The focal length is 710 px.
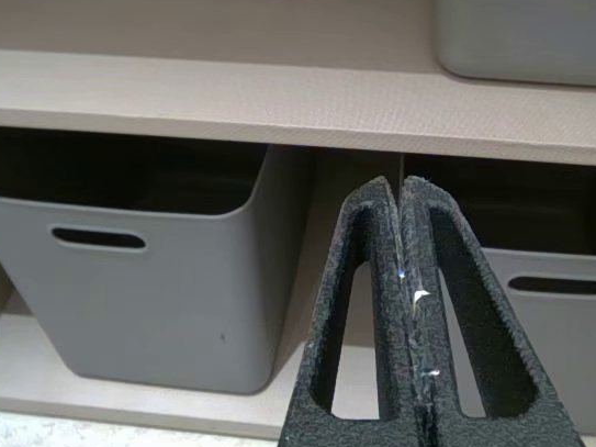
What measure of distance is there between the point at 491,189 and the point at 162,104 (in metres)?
0.479

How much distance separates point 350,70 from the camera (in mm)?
491

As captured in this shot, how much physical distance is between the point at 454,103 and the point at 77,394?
0.545 meters

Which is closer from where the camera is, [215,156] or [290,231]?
[290,231]

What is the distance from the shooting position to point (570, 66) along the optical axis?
0.447 meters

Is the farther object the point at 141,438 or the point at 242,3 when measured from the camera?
the point at 141,438

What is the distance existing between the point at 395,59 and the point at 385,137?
7.8 centimetres

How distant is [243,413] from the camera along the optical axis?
769 mm

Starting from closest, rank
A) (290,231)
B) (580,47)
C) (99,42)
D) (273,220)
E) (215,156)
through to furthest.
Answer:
(580,47) < (99,42) < (273,220) < (290,231) < (215,156)

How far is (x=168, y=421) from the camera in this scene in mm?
786

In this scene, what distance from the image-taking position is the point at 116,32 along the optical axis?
532 mm

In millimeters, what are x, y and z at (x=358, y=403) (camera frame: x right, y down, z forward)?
(65, 195, 772)

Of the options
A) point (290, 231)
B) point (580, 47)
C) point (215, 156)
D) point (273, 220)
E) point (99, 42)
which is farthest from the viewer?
point (215, 156)

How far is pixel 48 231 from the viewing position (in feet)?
1.937

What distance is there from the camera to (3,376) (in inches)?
31.66

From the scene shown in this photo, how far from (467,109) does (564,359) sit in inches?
11.14

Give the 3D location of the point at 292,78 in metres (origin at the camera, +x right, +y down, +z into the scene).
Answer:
(-0.004, -0.100, 0.488)

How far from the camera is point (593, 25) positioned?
1.382 feet

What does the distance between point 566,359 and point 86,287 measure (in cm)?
43.5

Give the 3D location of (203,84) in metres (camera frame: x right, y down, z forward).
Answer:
(-0.064, -0.095, 0.487)

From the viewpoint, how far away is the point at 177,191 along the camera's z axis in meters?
0.893

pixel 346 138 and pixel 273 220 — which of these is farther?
pixel 273 220

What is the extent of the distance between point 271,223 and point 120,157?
27.9cm
